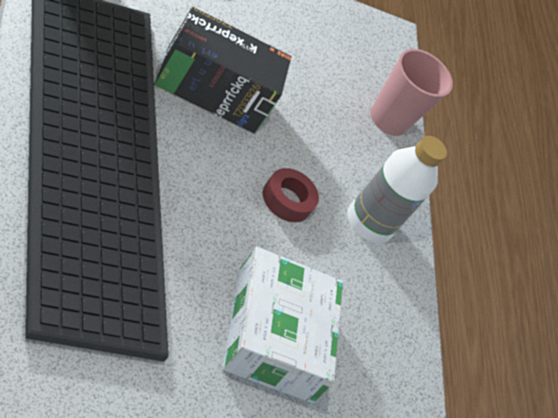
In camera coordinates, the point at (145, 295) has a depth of 4.2 ft.
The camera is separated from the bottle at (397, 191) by 4.6 ft.
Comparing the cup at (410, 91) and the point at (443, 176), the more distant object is the point at (443, 176).
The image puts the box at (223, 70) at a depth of 4.7 ft.
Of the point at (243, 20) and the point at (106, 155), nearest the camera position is the point at (106, 155).
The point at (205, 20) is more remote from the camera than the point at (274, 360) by 0.6 ft.
